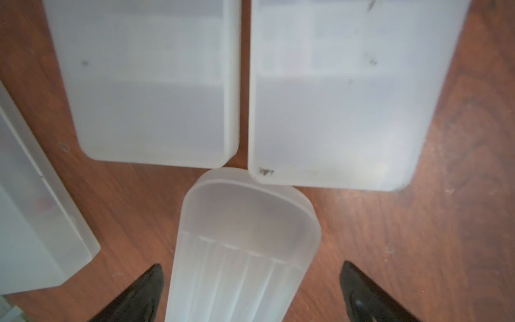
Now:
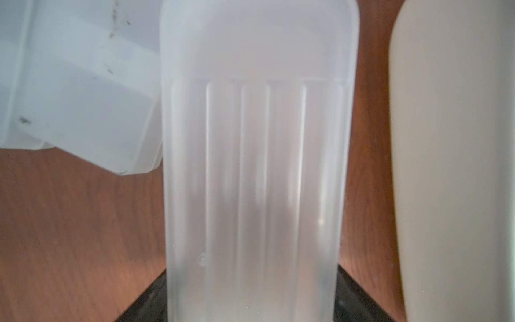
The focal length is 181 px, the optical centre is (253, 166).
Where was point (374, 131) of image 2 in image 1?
out of view
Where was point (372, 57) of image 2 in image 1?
out of view
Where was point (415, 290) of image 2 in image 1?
out of view
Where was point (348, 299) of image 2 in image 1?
on the gripper
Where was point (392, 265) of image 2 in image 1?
out of view
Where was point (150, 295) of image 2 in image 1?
on the gripper
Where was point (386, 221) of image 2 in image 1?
out of view
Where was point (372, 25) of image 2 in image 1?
out of view
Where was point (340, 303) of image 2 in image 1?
on the gripper
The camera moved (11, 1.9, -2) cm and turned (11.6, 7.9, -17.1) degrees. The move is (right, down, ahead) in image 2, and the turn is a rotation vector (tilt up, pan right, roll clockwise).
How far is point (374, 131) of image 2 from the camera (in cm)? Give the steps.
Match in image 1: out of view, so can't triangulate
Depth by eye: about 11.2 cm
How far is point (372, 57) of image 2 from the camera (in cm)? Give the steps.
Match in image 1: out of view, so can't triangulate
Depth by eye: about 10.7 cm
